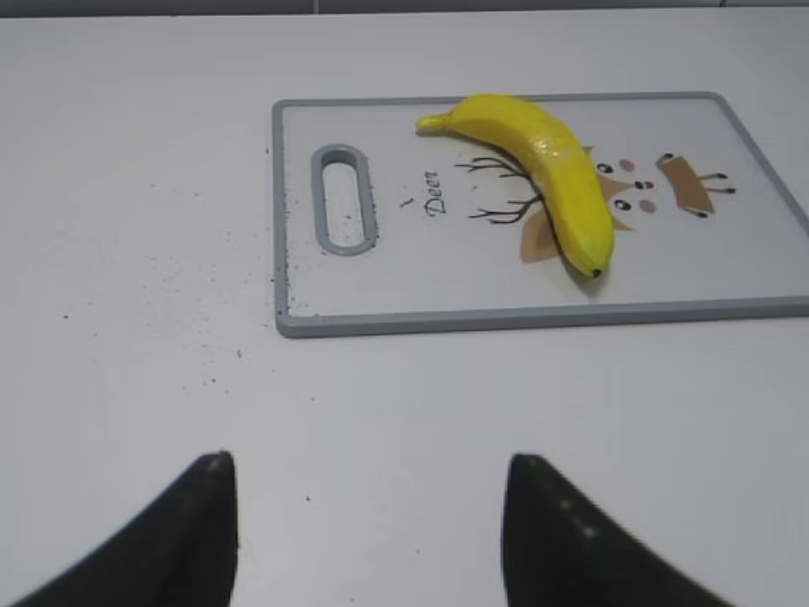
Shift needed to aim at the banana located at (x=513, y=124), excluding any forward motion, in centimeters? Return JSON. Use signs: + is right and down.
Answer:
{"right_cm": 10.4, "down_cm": -3.0}
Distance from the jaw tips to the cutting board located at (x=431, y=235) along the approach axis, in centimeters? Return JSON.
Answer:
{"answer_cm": 35.0}
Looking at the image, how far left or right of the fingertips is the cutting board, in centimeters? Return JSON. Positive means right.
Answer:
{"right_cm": 4.5}
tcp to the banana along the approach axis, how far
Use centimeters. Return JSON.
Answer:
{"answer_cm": 40.3}
